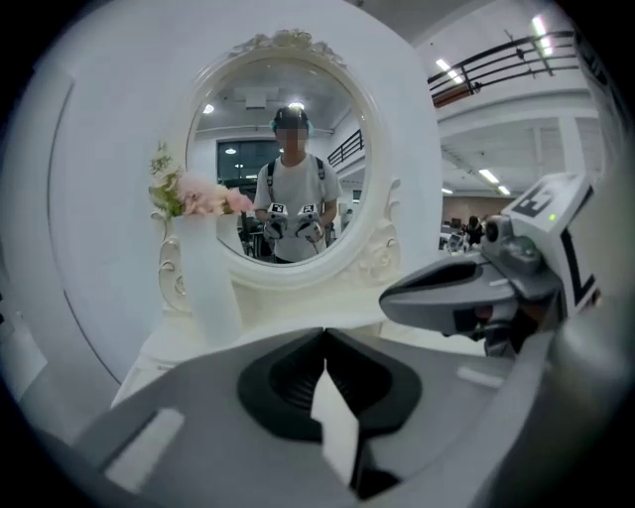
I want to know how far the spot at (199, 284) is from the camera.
207 millimeters
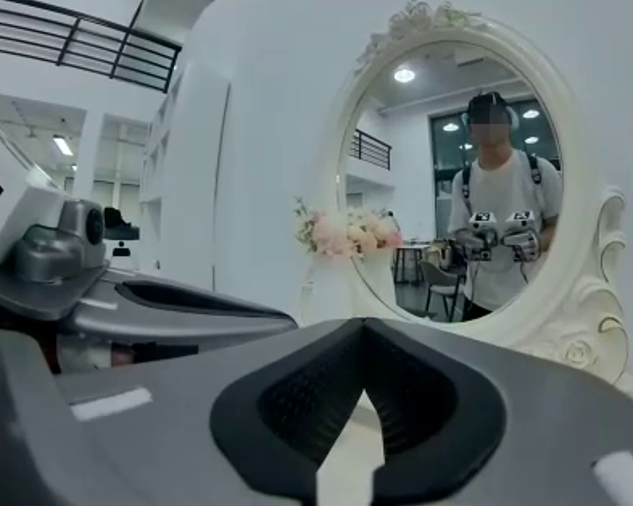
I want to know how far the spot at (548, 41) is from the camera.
187 millimeters
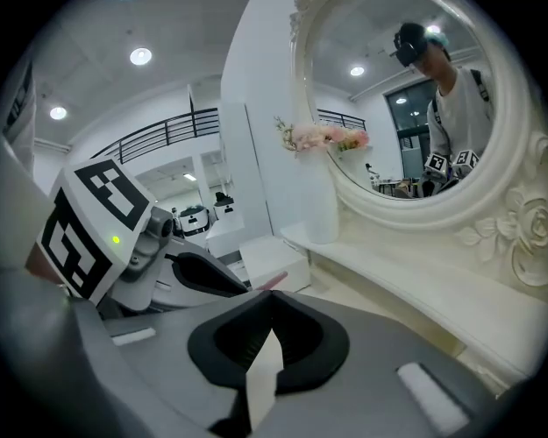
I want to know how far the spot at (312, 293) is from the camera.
284 millimeters
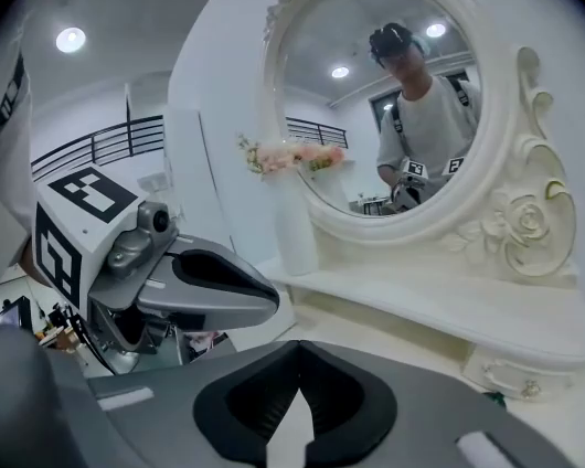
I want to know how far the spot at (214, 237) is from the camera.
1105 millimeters
